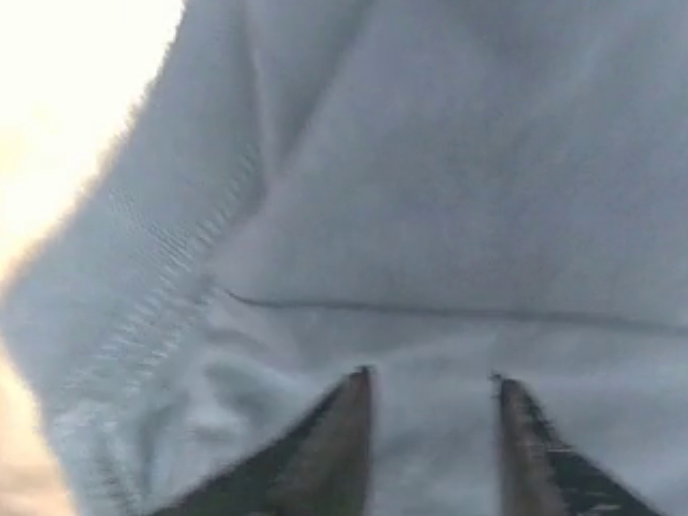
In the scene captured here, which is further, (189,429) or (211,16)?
(189,429)

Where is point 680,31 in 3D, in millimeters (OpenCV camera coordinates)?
(60, -41, 145)

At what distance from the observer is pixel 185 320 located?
0.563 feet

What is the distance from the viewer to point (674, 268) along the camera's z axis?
0.163m

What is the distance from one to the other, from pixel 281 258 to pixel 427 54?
0.047 m

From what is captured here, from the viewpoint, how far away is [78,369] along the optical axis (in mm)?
179

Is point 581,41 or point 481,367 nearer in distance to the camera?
point 581,41

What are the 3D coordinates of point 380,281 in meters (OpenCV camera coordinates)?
(0.007, 0.005, 0.165)

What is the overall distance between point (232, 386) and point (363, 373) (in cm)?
3.6

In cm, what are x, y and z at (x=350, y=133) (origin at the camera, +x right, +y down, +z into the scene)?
(0.2, -2.2, 15.3)

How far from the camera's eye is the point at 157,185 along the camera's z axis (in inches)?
6.45

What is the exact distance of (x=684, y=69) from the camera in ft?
0.486

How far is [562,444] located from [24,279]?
0.380 ft

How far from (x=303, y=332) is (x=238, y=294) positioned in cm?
1.5

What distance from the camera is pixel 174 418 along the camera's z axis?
18.1 cm

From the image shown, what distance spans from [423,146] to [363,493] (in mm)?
62

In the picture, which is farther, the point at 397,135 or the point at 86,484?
the point at 86,484

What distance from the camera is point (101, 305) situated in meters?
0.174

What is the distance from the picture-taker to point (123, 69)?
15.7 cm

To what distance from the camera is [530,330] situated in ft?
0.551
